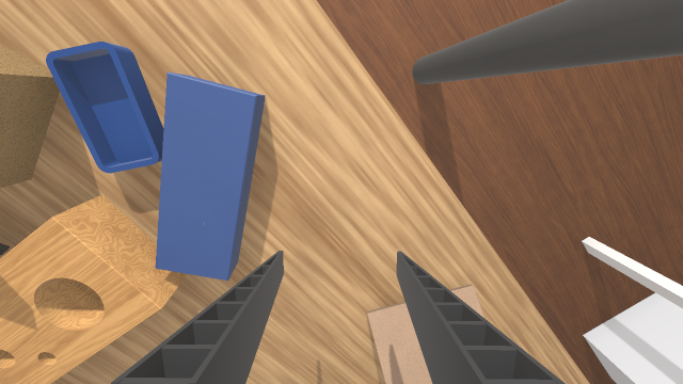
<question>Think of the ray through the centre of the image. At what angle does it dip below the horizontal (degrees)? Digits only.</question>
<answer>71</answer>
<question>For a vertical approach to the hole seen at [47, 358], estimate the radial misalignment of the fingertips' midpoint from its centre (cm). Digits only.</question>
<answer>24.0</answer>
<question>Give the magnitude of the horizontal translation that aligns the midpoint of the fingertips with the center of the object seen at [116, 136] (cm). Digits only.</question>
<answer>16.8</answer>
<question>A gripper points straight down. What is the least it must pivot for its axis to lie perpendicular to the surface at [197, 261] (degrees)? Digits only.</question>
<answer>0</answer>
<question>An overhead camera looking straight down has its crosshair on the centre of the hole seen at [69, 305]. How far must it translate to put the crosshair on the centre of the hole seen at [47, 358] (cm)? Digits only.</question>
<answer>5.6</answer>
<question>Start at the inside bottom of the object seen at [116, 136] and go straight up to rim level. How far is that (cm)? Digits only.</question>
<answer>1.4</answer>
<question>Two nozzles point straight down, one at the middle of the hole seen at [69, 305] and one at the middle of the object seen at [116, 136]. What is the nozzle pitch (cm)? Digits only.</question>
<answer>13.6</answer>
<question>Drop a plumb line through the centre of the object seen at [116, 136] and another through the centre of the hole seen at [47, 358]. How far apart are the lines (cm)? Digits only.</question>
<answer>19.1</answer>
